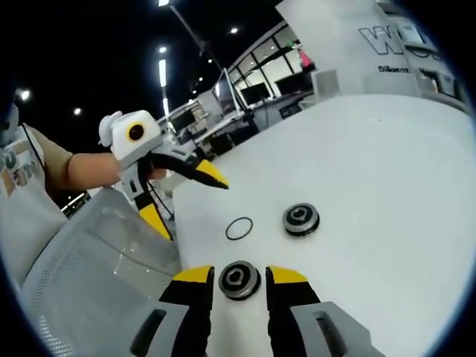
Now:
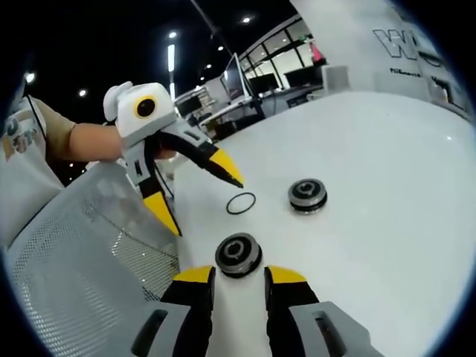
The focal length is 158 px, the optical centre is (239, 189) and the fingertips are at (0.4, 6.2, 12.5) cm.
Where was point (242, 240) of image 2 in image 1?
[242, 268]
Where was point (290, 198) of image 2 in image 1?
[285, 224]
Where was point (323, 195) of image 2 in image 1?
[315, 218]
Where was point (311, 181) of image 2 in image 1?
[303, 206]
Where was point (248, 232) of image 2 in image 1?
[246, 260]
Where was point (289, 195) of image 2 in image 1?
[284, 221]
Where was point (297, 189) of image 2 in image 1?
[290, 215]
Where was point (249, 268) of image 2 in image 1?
[250, 292]
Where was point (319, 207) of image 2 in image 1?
[313, 230]
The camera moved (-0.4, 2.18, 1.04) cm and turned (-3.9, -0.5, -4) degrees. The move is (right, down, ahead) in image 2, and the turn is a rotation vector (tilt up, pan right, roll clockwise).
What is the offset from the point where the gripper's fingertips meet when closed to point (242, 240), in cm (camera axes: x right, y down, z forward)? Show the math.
Match in image 1: (242, 268)
Lens distortion: too large to triangulate
Depth by eye ≈ 13.8 cm
Right of the camera ≈ 0.3 cm
Down from the camera ≈ 4.7 cm
Offset = (right, down, depth) − fingertips = (0.3, 4.7, 13.8) − (0.4, 6.2, 12.5) = (-0.1, -1.5, 1.3) cm
Between the fingers? maybe
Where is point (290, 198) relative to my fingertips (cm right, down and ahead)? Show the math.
Match in image 1: (285, 224)
Lens distortion: too large to triangulate
Depth by eye ≈ 16.0 cm
Right of the camera ≈ 5.3 cm
Down from the camera ≈ 1.0 cm
Offset = (right, down, depth) − fingertips = (5.3, 1.0, 16.0) − (0.4, 6.2, 12.5) = (4.9, -5.2, 3.5) cm
Between the fingers? no
